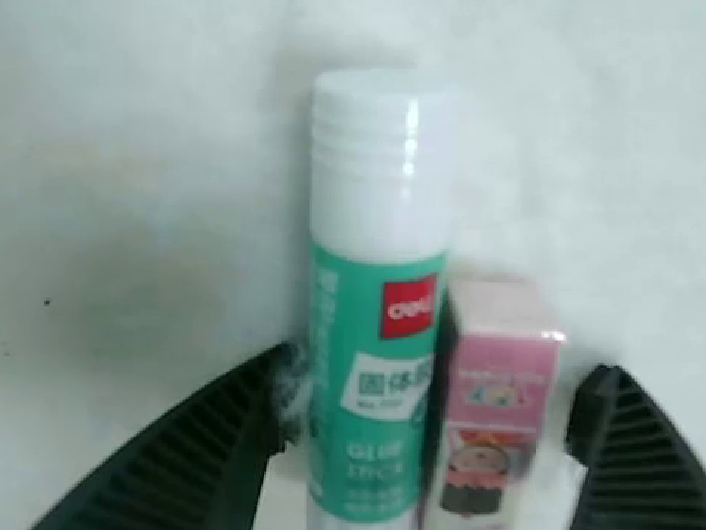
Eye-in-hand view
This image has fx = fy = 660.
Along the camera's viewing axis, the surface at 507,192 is 111 mm out.
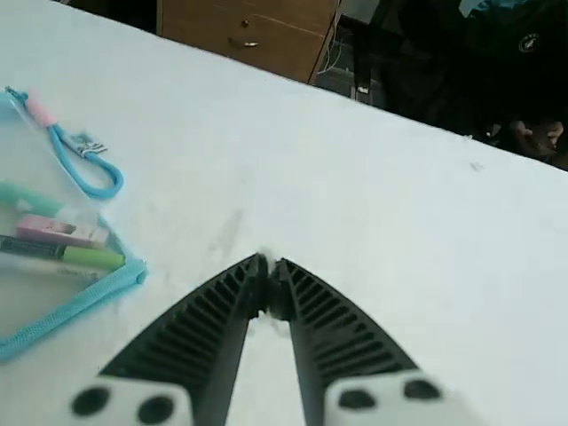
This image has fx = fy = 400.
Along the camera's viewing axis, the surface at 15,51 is 410 mm out.
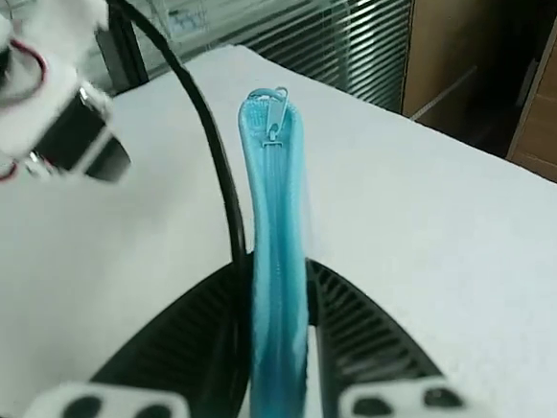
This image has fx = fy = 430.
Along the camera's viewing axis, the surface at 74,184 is 549 mm out.
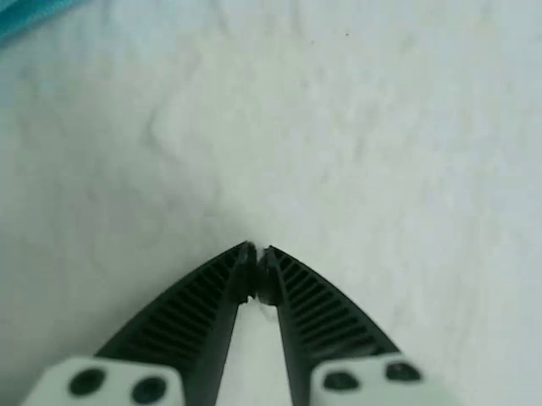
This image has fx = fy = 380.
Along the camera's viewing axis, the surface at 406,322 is 141 mm out.
